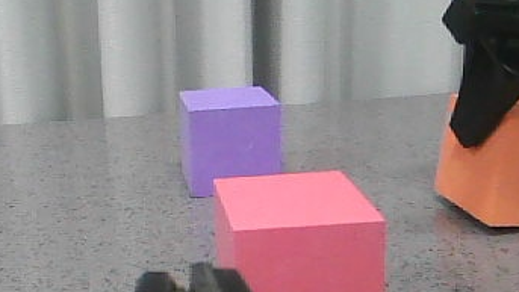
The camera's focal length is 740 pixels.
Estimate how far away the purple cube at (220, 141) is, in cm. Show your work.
Physical span ≈ 6.4 cm
Edges: (182, 144), (279, 138)
Span in the image = sqrt((279 - 182)^2 + (144 - 138)^2) = 97 px
Distance from the camera = focal length * physical span / span in the image = 740 * 6.4 / 97 = 48.8 cm
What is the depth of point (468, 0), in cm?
36.3
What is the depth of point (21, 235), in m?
0.44
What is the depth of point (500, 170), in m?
0.40
